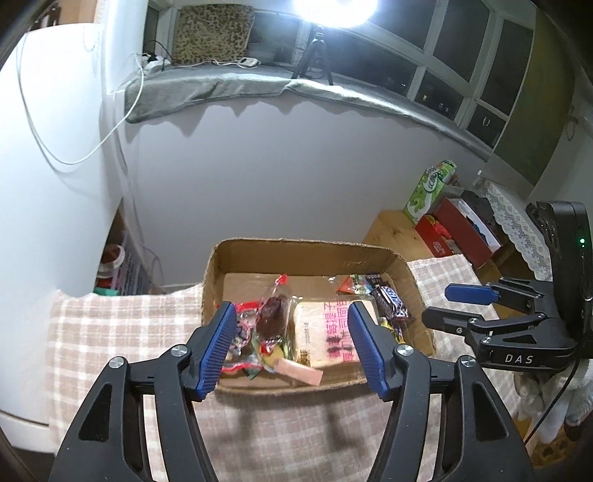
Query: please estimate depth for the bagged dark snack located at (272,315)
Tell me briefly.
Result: Measured from the camera, the bagged dark snack located at (272,315) is 0.211 meters away.
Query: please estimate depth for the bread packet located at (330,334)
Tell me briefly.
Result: Measured from the camera, the bread packet located at (330,334) is 0.230 meters away.
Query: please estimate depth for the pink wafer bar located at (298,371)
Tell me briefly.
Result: Measured from the camera, the pink wafer bar located at (298,371) is 0.195 meters away.
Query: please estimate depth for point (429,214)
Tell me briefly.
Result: Measured from the camera, point (429,214) is 0.843 meters away.
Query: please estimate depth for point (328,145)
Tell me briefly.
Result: Measured from the camera, point (328,145) is 0.625 meters away.
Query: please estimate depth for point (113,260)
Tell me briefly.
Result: Measured from the camera, point (113,260) is 0.517 meters away.
